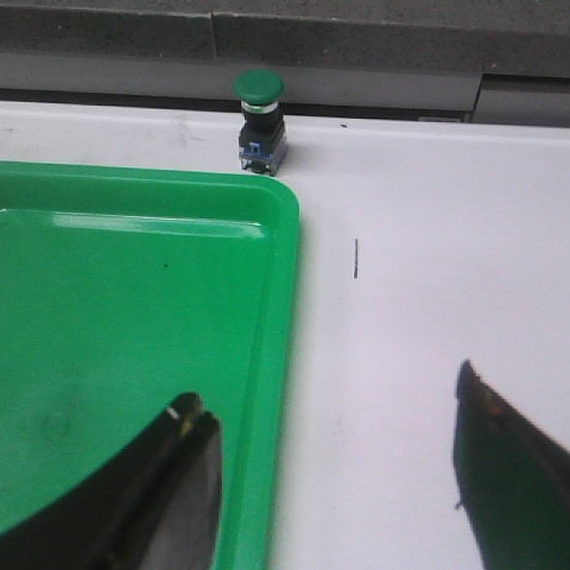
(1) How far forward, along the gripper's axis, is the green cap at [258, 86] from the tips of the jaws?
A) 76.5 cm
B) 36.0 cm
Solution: B
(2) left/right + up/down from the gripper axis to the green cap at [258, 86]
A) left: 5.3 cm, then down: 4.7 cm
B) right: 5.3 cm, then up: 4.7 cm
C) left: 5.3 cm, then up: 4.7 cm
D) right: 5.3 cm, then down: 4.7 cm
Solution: C
